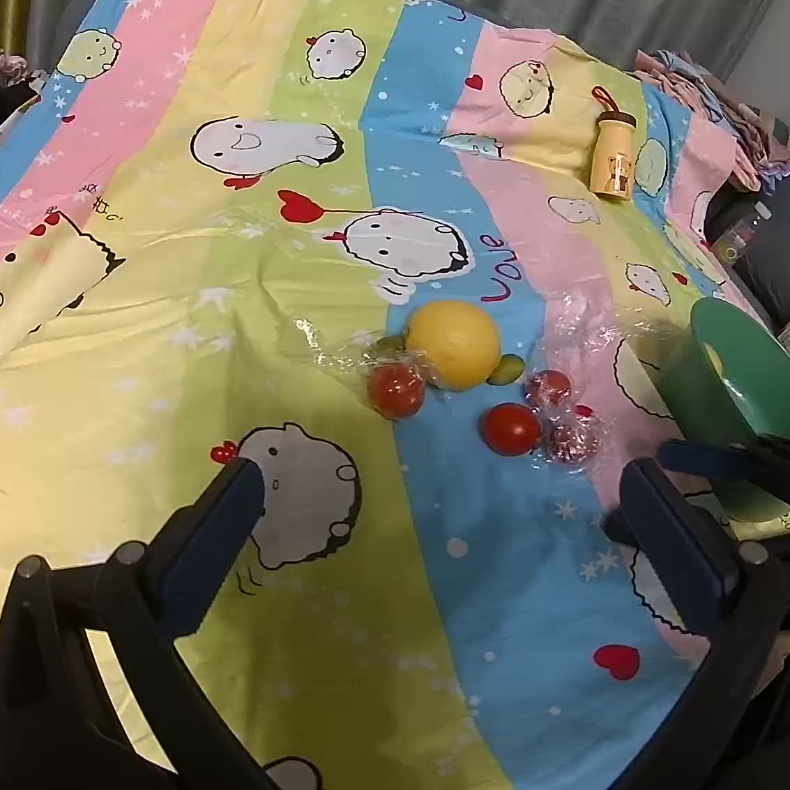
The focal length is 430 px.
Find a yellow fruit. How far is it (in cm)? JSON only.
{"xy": [454, 335], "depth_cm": 24.2}
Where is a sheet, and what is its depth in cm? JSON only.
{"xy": [254, 146], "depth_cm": 37.2}
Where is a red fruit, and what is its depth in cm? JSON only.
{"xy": [548, 388], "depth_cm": 26.9}
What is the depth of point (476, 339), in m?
0.25
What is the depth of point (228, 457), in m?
0.16
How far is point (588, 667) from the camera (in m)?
0.16
